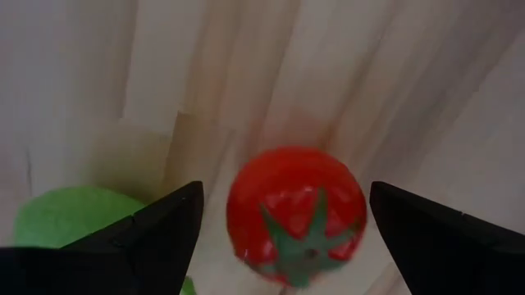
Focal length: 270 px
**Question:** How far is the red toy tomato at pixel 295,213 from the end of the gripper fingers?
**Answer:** 0.023m

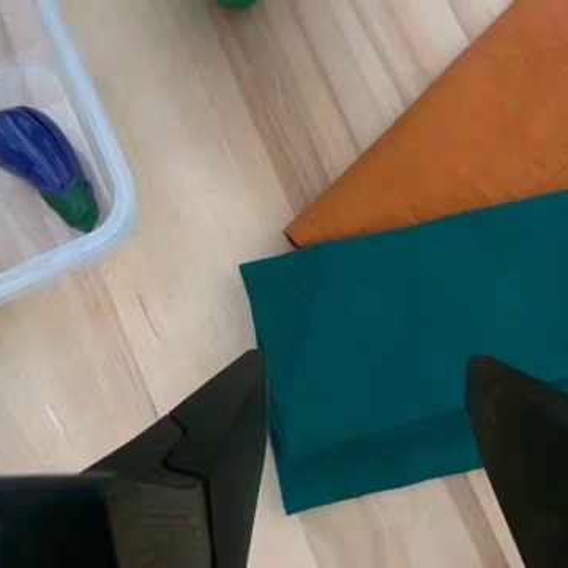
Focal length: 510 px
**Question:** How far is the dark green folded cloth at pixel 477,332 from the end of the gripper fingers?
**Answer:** 0.180m

